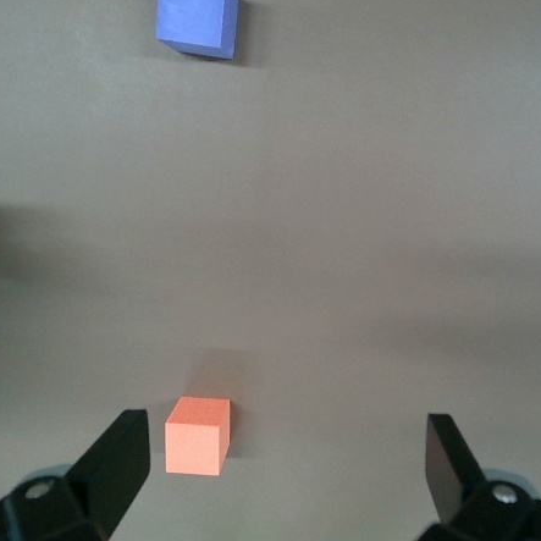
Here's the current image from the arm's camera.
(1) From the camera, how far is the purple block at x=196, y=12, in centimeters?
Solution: 42.4 centimetres
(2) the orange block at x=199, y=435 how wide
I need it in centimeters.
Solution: 7.3 centimetres
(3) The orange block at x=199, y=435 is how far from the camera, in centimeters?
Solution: 52.2 centimetres
